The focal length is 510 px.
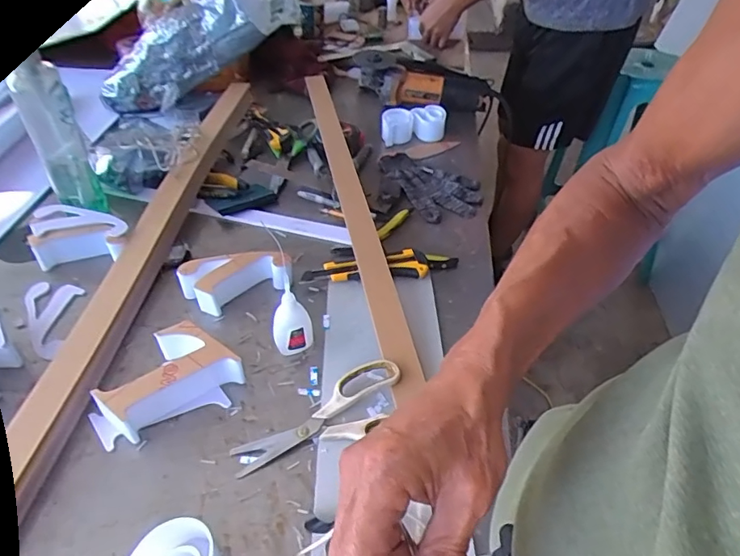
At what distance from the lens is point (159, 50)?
932 millimetres

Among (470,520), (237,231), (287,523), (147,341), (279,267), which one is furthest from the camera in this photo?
(237,231)

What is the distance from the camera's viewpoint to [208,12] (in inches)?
35.32

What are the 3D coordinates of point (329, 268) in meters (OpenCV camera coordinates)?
(-0.054, -0.012, 0.685)

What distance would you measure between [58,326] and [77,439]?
0.164 m

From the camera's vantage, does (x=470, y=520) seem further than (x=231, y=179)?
No

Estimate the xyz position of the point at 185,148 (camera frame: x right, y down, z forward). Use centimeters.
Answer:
(-29.3, -20.6, 81.6)

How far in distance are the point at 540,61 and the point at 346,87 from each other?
0.472m

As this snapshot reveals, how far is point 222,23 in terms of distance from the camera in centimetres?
90.4

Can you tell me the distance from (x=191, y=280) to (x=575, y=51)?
39.76 inches

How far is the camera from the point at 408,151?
0.937m

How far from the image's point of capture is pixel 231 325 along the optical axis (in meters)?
0.629

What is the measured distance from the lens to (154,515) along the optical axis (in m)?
0.460

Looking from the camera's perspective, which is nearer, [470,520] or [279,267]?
[470,520]

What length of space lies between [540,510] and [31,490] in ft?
1.472

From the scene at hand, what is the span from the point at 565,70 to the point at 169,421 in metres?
1.133

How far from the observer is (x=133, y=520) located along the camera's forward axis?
0.457 m

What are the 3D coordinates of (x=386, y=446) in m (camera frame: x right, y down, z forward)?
(0.008, 0.079, 0.240)

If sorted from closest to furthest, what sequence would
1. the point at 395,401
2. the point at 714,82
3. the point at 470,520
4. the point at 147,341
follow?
the point at 470,520 → the point at 714,82 → the point at 395,401 → the point at 147,341

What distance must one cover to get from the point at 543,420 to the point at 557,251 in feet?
0.513

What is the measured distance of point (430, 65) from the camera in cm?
115.3

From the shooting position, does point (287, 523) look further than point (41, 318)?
No

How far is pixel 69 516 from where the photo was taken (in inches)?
18.09
